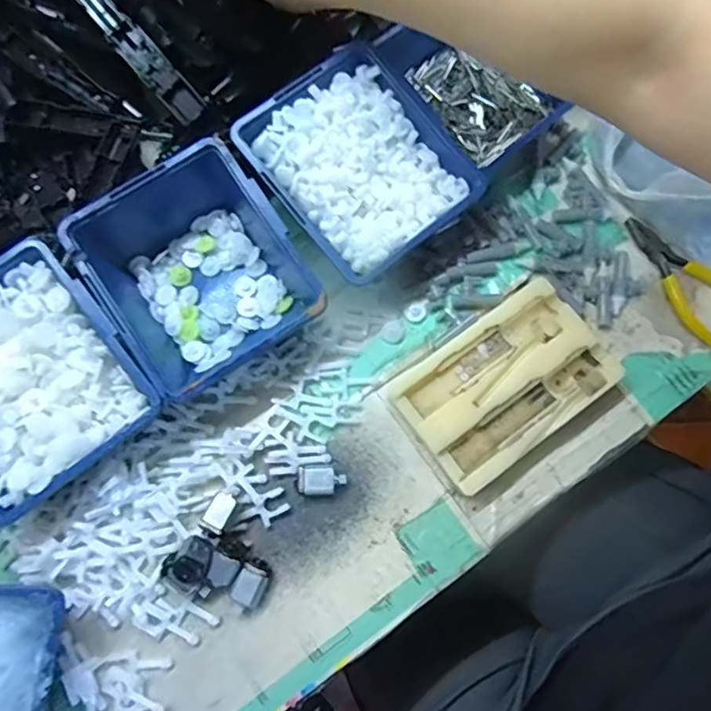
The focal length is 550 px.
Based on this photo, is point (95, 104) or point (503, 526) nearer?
point (503, 526)

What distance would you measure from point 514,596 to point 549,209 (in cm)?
36.4

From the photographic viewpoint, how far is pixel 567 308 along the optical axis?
382 mm

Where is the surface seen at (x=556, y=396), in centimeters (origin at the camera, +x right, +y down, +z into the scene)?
(13.6, 2.8, 36.9)

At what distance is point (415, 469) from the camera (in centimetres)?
37.6

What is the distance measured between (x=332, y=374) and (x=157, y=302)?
138 mm

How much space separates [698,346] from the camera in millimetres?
390

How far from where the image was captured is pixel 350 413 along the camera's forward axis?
0.386 metres

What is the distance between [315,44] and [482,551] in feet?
1.365

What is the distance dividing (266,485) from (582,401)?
0.724ft

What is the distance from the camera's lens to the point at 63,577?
357mm

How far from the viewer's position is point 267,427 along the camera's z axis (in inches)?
14.98

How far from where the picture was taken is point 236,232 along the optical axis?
415mm

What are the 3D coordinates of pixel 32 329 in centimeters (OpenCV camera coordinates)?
(-20.3, -1.6, 35.5)

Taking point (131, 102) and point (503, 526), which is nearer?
point (503, 526)

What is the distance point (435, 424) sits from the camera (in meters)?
0.364

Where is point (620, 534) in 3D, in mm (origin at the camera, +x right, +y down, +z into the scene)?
(199, 134, 405)

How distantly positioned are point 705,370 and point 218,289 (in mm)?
357

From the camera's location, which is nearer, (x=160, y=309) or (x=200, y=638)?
(x=200, y=638)

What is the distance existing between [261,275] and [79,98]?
193 millimetres

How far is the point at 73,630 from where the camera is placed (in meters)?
0.356

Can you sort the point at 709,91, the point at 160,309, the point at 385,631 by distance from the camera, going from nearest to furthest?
the point at 709,91 < the point at 385,631 < the point at 160,309

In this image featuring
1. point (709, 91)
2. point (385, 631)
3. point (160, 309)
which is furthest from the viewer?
point (160, 309)
